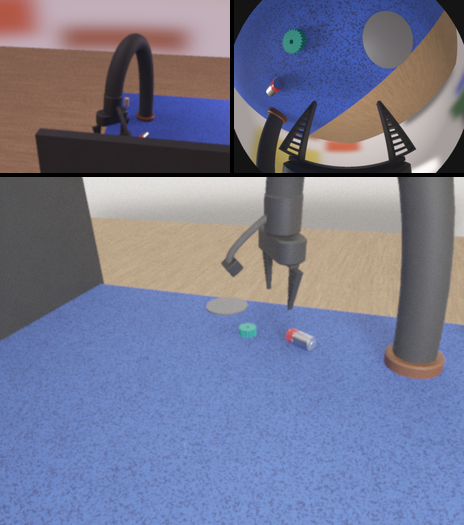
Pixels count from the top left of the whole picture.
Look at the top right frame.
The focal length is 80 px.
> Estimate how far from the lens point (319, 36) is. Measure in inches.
3.1 in
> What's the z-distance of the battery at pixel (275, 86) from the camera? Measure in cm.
8.9 cm
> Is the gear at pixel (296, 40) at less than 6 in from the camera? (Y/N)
Y
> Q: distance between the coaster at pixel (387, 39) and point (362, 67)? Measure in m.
0.057 m
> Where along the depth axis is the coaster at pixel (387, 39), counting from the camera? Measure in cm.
8.1 cm
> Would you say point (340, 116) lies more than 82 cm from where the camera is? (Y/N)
Y
